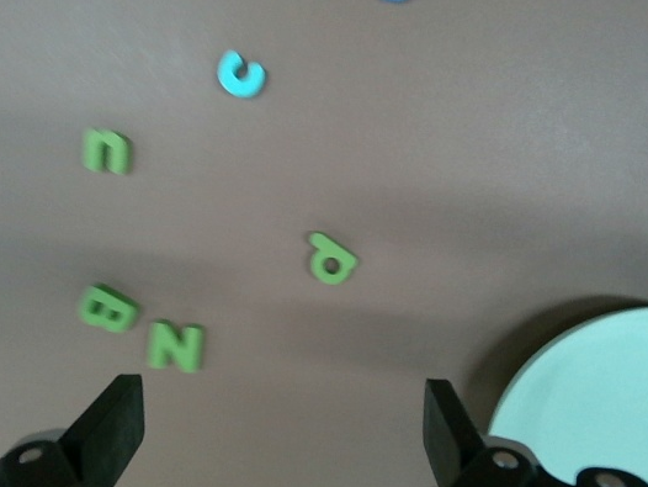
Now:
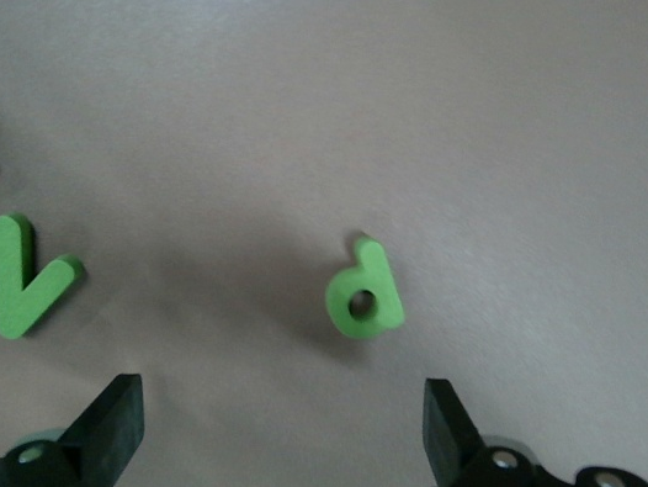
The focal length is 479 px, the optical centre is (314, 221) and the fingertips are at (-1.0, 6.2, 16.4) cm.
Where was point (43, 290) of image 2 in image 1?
[189, 344]
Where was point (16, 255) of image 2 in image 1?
[169, 336]
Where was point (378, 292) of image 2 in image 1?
[335, 256]
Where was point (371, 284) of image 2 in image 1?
[328, 254]
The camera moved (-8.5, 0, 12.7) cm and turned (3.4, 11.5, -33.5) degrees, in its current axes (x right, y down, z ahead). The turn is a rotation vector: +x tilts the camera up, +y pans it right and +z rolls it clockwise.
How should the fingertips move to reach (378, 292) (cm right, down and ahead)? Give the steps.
Same point in image 1: (335, 256)
Lens distortion: small
Without the rotation = (335, 256) rotated by (-3.4, -11.5, 33.5) degrees = (212, 262)
Parallax in x = 212 − 378 = -166 px
Pixels from centre = 212 − 314 = -102 px
Depth = (focal length × move right − pixels from centre × move ahead) ÷ parallax = (479 × (-8.5) − (-102) × 12.7) ÷ (-166) = (-4071.5 − (-1295.4)) ÷ (-166) = -2776.1 ÷ (-166) = 16.7 cm
Right of the camera = (x − centre x) × depth ÷ focal length = (378 − 314) × 16.7 ÷ 479 = 2.2 cm
Down from the camera = (y − centre y) × depth ÷ focal length = (292 − 221) × 16.7 ÷ 479 = 2.5 cm
From the fingertips = (right, down, depth) − fingertips = (2.2, 2.5, 16.7) − (-1.0, 6.2, 16.4) = (3.2, -3.7, 0.3) cm
Between the fingers? no
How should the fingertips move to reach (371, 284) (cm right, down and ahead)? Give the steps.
Same point in image 1: (328, 254)
Lens distortion: small
Without the rotation = (328, 254) rotated by (-3.4, -11.5, 33.5) degrees = (207, 257)
Parallax in x = 207 − 371 = -164 px
Pixels from centre = 207 − 314 = -107 px
Depth = (focal length × move right − pixels from centre × move ahead) ÷ parallax = (479 × (-8.5) − (-107) × 12.7) ÷ (-164) = (-4071.5 − (-1358.9)) ÷ (-164) = -2712.6 ÷ (-164) = 16.5 cm
Right of the camera = (x − centre x) × depth ÷ focal length = (371 − 314) × 16.5 ÷ 479 = 2.0 cm
Down from the camera = (y − centre y) × depth ÷ focal length = (284 − 221) × 16.5 ÷ 479 = 2.2 cm
From the fingertips = (right, down, depth) − fingertips = (2.0, 2.2, 16.5) − (-1.0, 6.2, 16.4) = (3.0, -4.0, 0.1) cm
Between the fingers? no
